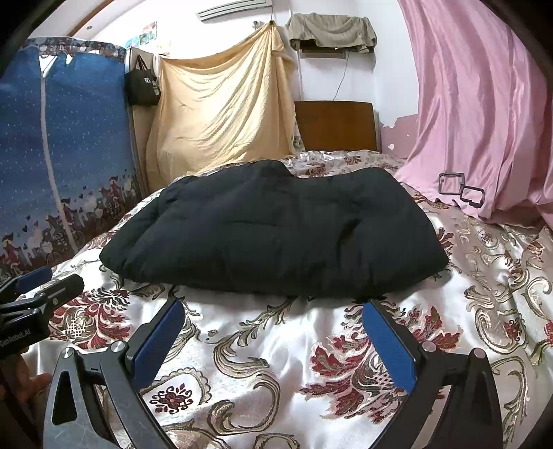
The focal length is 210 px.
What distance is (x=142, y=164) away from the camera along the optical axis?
1.31m

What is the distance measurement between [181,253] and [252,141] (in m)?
1.30

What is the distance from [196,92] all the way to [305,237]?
1774mm

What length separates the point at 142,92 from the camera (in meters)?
1.01

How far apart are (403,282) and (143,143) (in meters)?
1.75

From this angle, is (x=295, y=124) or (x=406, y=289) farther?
(x=295, y=124)

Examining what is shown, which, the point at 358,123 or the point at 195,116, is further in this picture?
the point at 358,123

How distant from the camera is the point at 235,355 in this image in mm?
186

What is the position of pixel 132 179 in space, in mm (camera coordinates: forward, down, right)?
(1157, -406, -949)

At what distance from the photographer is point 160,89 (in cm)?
119.3

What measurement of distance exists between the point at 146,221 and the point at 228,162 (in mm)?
1058

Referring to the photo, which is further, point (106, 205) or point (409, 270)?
point (106, 205)

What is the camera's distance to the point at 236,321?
0.24 meters

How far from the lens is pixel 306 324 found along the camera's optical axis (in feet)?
0.73

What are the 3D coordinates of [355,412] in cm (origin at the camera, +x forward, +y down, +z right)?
(11.3, 13.3, 6.3)

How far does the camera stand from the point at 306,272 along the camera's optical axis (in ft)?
0.72

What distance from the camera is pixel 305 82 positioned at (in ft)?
4.95

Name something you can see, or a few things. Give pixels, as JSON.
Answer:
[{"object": "pink curtain", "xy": [484, 121]}]
